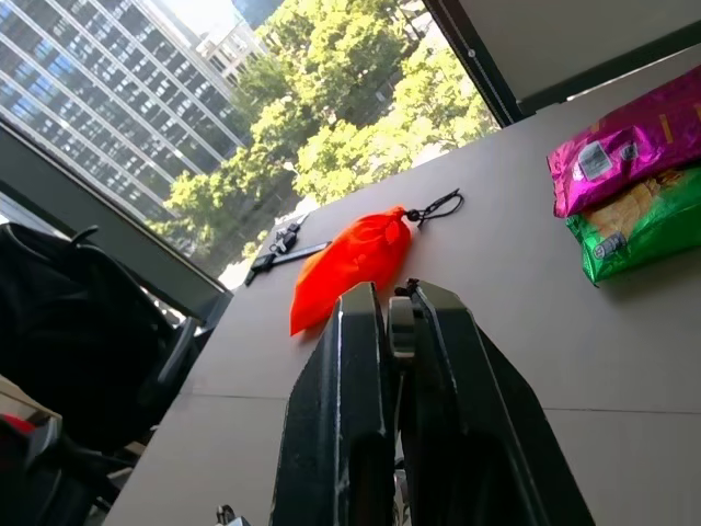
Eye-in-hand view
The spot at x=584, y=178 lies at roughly 34.4 cm from the camera.
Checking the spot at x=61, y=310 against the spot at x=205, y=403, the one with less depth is the spot at x=205, y=403.
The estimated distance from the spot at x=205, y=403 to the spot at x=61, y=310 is 45.8 cm.
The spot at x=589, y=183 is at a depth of 33.7 cm.
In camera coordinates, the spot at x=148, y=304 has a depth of 96.0 cm.
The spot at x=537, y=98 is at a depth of 58.3 cm.
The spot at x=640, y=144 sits 32.0 cm from the camera.
